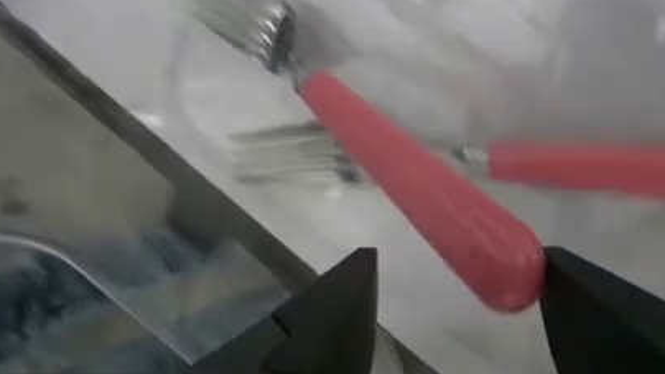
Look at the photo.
Q: Less than 10 centimeters between the lens and the point at column 547, row 355? Answer yes or no.
A: no
Q: Please report the distance between the lens and the point at column 573, row 256.
A: 9.4 centimeters
Q: How much distance lies between the point at column 573, row 256 and the point at column 199, row 195, point to point?
A: 21.0 centimeters
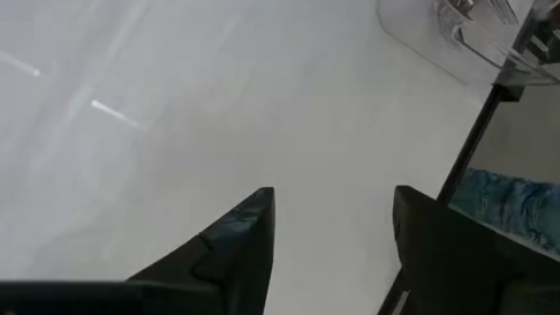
Q: Less than 20 centimeters between the lens and the point at column 370, row 181? Answer yes or no.
A: no
Q: Please report the distance between the lens and the point at column 89, row 211.
A: 30.6 centimeters
Q: How much distance lies between the point at column 517, row 129 and the point at column 388, row 254, point to point?
A: 140.5 centimeters
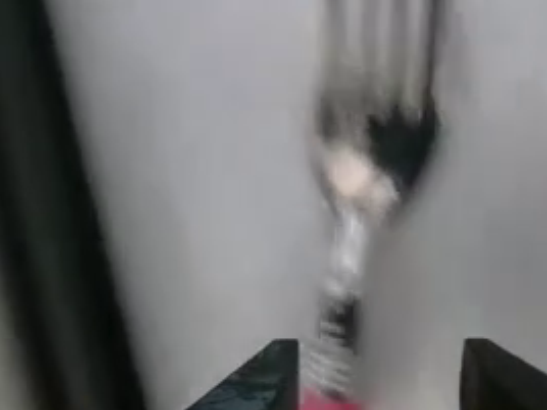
Q: Less than 20 centimeters between the lens and the point at column 486, row 272? Answer yes or no.
A: yes
Q: Please report the distance between the lens and the point at column 529, row 35.
A: 11.1 centimeters
Q: How much distance lies between the point at column 299, row 306 and the point at column 74, row 168, point to point?
A: 5.5 centimeters
